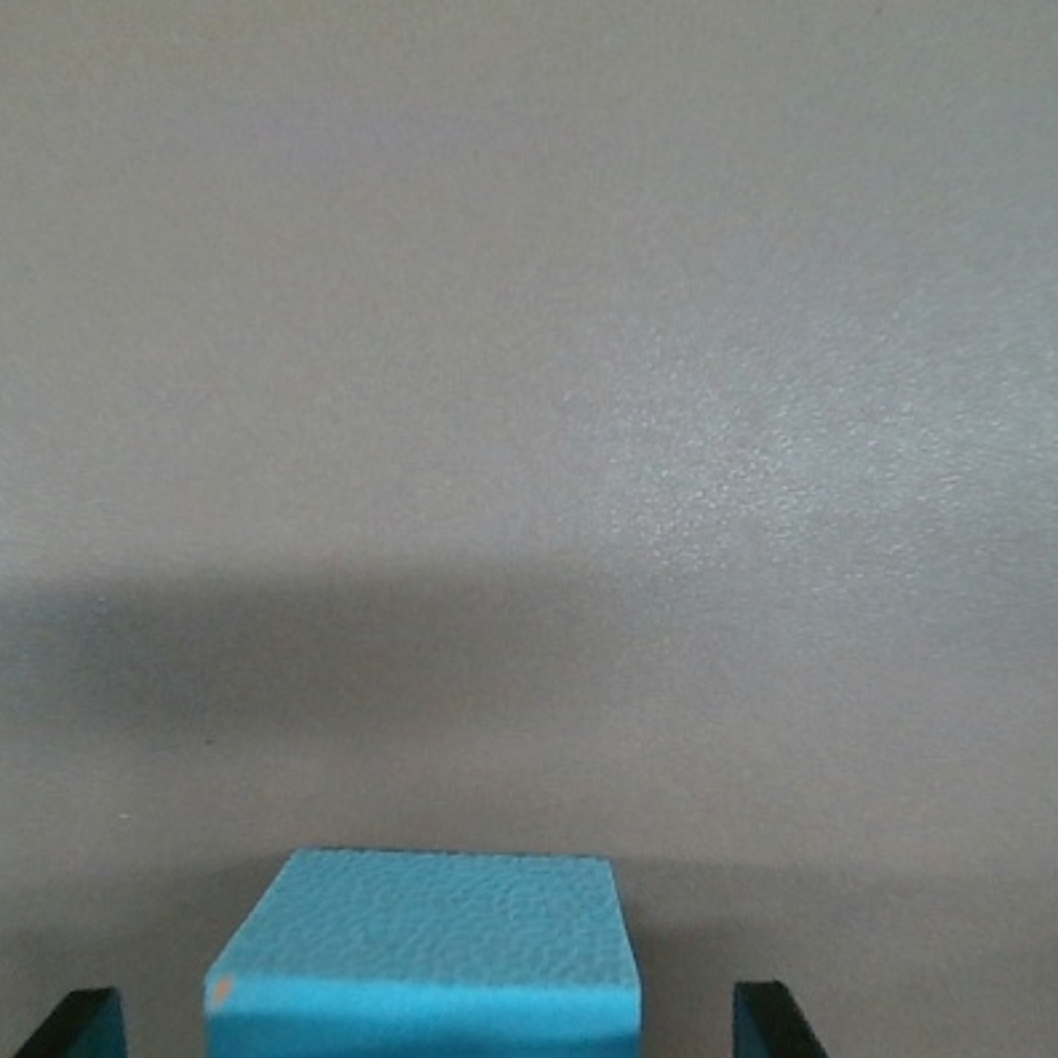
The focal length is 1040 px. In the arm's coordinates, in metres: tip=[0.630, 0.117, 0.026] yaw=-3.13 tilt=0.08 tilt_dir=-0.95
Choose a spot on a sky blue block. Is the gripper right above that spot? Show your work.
Sky blue block: pixel (423, 1048)
Where the gripper would land: (432, 1000)
Error right in the picture: about 0.001 m
Error up in the picture: about 0.005 m (measured in the arm's xy plane; from this camera angle, the point appears below the landing spot)
Picture right, in the arm's axes = (cos(yaw), sin(yaw)) = (cos(-3.13), sin(-3.13)) = (-1.000, -0.012)
Picture up, in the arm's axes = (-sin(yaw), cos(yaw)) = (0.012, -1.000)
Move = error right * picture right + error up * picture up = 0.001 * (-1.000, -0.012) + 0.005 * (0.012, -1.000) = (-0.001, -0.005) m
Target = tip + move = (0.630, 0.117) + (-0.001, -0.005) = (0.629, 0.112) m
Length of the move = sqrt((-0.001)^2 + (-0.005)^2) = 0.005 m
Lined up (within 0.02 m)? 0.005 < 0.02, so yes
